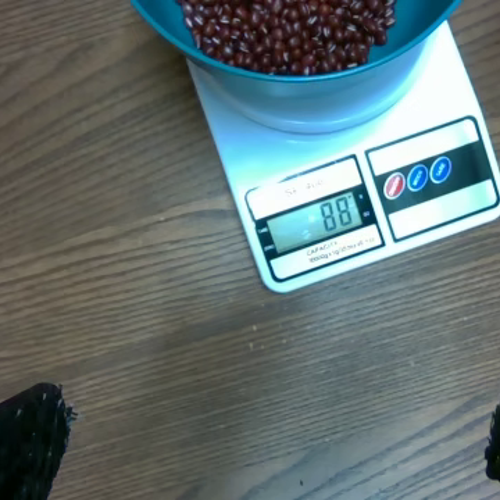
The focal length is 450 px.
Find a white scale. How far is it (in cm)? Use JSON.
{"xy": [367, 189], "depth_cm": 26.1}
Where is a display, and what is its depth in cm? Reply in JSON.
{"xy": [328, 217], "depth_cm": 26.1}
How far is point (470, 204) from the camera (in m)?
0.26
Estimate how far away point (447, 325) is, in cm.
27.5
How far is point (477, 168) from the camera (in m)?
0.26
